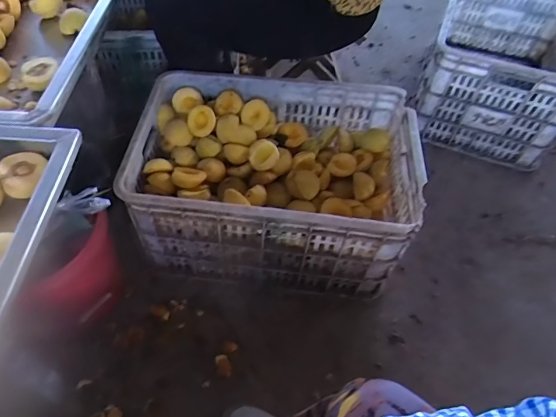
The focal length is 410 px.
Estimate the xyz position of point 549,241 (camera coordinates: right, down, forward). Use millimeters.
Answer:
(664, 81, 1078)

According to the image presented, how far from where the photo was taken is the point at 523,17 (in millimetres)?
1333

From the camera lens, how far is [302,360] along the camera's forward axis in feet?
2.55

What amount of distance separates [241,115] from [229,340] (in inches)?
18.34

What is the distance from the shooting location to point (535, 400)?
29.0cm

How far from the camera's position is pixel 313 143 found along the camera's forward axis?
2.947 feet

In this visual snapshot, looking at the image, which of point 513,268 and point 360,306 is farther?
point 513,268

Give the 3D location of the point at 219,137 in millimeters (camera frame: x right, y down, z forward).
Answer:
(-122, -148, 844)

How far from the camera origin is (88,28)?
2.058 ft

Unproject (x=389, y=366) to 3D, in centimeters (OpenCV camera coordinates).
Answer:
(20.4, 29.2, 78.4)

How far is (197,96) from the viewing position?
0.89 meters

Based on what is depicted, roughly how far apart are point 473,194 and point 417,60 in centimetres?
46.8

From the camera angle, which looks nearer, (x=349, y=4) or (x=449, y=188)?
(x=349, y=4)

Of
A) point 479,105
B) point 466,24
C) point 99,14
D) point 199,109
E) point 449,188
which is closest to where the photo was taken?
point 99,14

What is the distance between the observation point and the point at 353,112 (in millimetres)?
913

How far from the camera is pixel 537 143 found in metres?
1.20

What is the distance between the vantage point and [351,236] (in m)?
0.71

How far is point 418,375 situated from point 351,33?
76.2 cm

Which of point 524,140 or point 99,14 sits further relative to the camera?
point 524,140

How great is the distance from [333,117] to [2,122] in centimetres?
65.6

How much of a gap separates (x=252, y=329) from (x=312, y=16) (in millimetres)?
688

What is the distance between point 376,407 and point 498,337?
1.976 feet

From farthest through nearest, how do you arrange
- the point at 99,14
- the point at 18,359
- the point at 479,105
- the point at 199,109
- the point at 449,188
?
the point at 449,188 > the point at 479,105 > the point at 199,109 > the point at 99,14 > the point at 18,359
